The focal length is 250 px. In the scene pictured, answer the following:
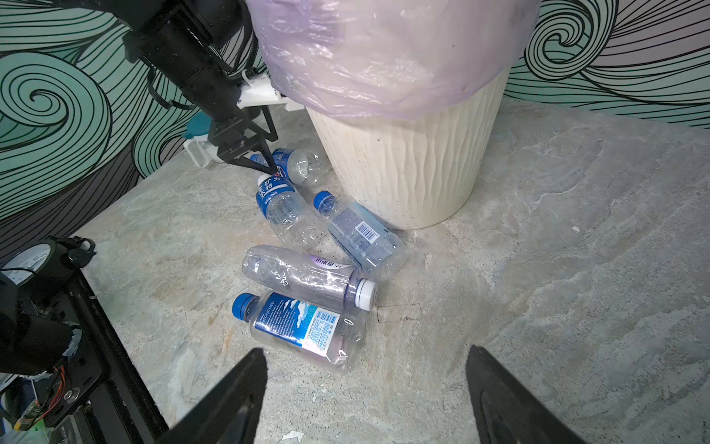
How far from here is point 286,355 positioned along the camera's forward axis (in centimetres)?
30.6

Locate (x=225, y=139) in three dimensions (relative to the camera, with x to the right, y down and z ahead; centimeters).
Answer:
(-19.6, -10.3, 35.1)

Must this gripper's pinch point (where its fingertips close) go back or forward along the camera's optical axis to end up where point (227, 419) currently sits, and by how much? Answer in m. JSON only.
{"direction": "back", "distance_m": 0.024}

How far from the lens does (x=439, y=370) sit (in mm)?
269

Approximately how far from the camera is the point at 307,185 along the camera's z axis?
1.510 feet

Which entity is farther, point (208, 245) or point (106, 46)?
point (106, 46)

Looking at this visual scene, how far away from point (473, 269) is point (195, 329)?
388mm

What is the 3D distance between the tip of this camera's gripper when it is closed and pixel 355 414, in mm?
219

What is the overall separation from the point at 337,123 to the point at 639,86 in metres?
0.52

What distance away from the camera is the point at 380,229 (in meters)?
0.32

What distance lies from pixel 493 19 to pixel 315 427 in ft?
1.22

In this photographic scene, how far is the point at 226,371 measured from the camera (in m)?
0.31

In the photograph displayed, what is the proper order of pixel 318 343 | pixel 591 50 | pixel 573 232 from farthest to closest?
pixel 591 50, pixel 573 232, pixel 318 343

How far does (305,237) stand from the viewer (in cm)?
36.9

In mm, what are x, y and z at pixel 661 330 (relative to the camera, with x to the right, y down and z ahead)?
(299, 107, 252)

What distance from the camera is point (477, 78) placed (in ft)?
0.66

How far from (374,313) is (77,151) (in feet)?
2.27

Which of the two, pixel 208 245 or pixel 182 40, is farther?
pixel 208 245

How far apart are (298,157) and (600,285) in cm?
44.5

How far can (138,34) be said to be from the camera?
26.8cm

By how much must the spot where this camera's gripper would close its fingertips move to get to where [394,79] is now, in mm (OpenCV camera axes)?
(21, -140, 78)

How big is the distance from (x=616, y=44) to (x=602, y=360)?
0.45 metres

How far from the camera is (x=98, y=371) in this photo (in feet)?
1.08

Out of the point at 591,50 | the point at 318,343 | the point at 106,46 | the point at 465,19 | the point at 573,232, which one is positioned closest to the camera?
the point at 465,19

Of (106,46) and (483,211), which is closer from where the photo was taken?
(483,211)

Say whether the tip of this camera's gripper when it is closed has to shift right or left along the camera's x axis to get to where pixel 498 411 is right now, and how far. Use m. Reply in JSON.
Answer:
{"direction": "right", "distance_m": 0.040}

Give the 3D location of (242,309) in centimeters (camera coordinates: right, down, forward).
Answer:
(-14.9, 10.4, 30.5)
